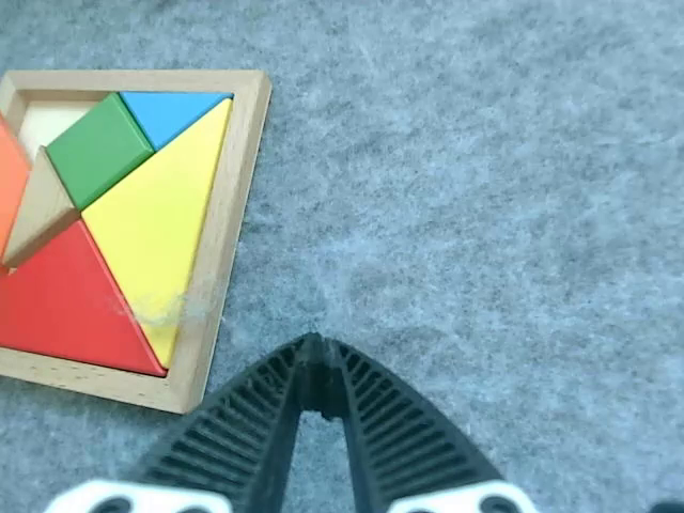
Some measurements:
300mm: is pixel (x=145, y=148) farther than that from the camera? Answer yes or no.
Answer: no
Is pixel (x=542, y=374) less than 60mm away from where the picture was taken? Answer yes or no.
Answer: no
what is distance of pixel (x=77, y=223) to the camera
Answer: 173mm
